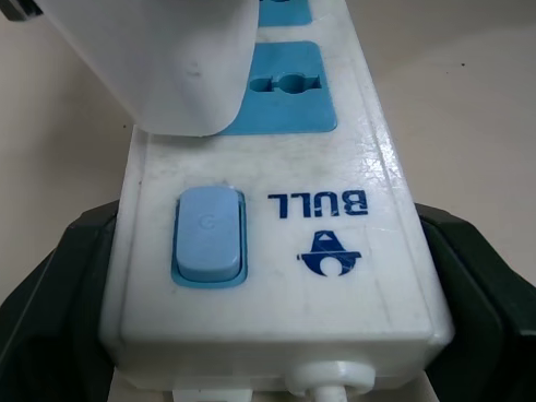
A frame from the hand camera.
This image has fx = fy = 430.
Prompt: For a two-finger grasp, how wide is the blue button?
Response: roughly 1.1 cm

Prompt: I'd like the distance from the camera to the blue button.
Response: roughly 7.3 cm

